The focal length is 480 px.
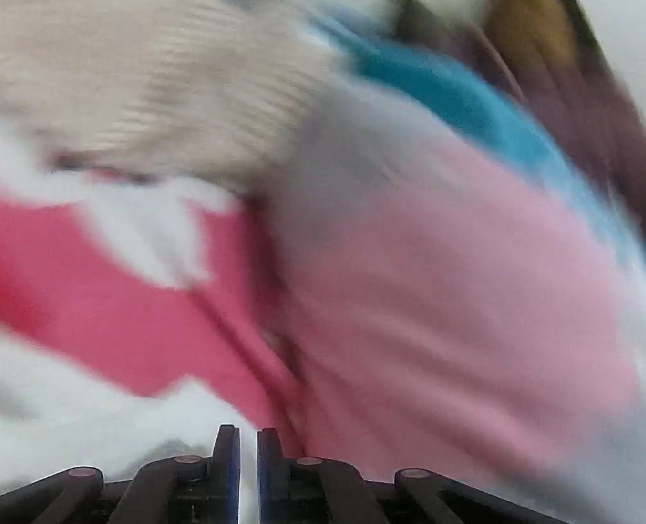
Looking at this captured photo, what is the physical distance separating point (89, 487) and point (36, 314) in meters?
0.098

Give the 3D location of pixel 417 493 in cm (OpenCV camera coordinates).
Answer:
(1.9, 4.3, 8.3)

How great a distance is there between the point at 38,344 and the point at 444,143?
0.243 m

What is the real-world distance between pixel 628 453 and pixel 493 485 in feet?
0.232

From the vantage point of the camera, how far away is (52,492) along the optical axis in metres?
0.072

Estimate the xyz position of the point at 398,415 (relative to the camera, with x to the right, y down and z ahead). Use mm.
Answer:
(41, 79, 245)

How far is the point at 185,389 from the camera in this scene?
196 mm

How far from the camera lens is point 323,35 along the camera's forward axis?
14.77 inches

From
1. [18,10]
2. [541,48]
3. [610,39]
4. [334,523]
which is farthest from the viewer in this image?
[610,39]

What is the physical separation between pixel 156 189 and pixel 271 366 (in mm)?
123

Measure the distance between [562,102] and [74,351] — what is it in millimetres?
748

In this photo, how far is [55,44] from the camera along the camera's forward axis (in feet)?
0.740

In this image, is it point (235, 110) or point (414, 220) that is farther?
point (235, 110)

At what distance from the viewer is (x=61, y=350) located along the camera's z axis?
0.151m

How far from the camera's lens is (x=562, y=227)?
24.3cm

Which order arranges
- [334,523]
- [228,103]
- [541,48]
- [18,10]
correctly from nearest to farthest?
[334,523] → [18,10] → [228,103] → [541,48]

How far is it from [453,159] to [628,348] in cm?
14.4

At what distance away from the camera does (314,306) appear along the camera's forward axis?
31.1 cm

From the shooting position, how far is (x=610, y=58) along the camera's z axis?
1035 millimetres

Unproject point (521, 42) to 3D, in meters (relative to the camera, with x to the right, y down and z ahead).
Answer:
(0.330, -0.361, 0.682)

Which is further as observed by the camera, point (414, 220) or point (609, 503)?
point (414, 220)

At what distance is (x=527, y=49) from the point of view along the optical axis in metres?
0.679

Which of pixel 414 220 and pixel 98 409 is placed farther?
pixel 414 220
